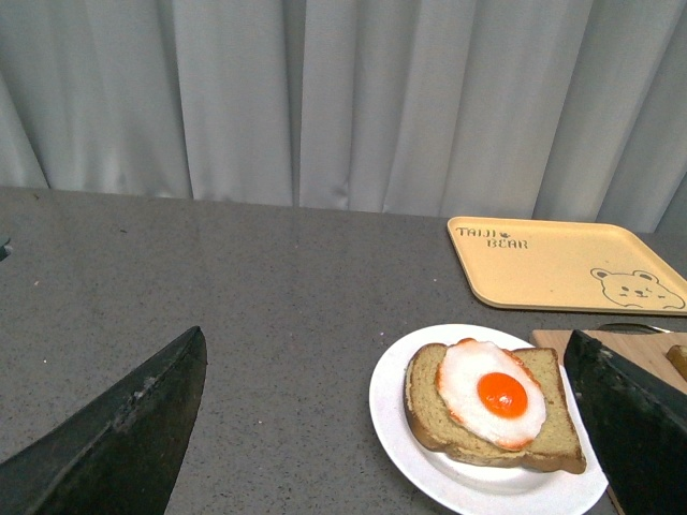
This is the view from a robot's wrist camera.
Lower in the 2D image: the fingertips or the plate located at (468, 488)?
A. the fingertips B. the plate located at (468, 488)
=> B
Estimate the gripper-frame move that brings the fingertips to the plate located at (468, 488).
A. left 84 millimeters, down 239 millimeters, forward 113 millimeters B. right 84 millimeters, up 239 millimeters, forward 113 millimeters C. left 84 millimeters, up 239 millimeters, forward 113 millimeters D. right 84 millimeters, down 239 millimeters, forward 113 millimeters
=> D
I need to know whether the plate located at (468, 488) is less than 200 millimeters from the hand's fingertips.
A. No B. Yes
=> A
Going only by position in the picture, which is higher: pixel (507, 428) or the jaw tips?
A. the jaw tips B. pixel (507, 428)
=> A
